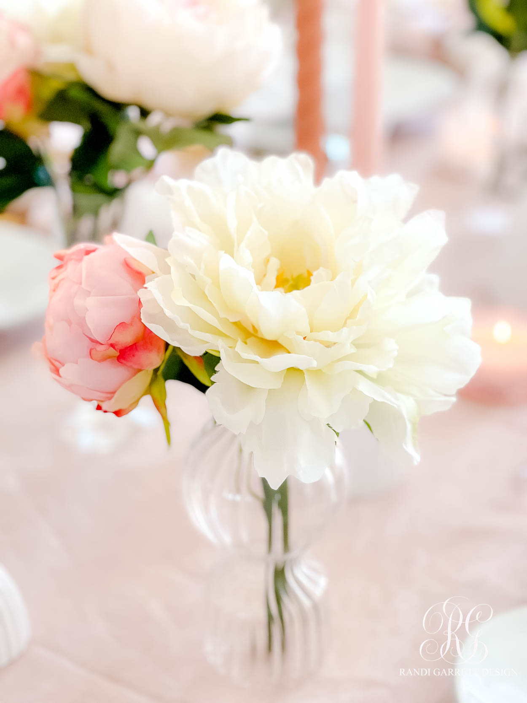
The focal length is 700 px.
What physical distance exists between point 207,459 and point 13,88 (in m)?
0.27

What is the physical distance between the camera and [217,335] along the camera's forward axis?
273 millimetres

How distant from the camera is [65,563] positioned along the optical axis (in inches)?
18.5

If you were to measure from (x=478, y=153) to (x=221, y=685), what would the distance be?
82cm

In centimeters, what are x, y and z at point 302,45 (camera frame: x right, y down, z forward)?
(3, -23, 54)

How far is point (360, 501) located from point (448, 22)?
1.17m

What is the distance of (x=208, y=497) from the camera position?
39cm

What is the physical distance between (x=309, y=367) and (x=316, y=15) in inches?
14.7

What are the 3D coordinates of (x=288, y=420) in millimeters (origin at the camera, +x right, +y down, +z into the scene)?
(10, 27, 268)

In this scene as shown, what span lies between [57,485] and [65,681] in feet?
0.56

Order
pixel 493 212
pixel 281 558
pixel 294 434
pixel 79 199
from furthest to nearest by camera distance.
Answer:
pixel 493 212, pixel 79 199, pixel 281 558, pixel 294 434

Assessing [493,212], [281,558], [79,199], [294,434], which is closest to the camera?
[294,434]

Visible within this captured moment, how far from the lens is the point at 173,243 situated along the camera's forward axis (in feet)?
0.88

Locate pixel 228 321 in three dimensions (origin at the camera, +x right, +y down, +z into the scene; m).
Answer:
(-0.01, -0.01, 0.28)

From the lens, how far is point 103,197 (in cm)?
48

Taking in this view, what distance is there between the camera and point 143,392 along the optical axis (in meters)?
0.30

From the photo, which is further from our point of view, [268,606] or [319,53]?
[319,53]

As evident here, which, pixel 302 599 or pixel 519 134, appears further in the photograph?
pixel 519 134

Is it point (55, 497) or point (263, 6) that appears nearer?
point (263, 6)

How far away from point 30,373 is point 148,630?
31 cm

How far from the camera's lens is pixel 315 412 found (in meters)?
0.26

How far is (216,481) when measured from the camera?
1.26ft

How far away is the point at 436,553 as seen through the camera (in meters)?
0.47
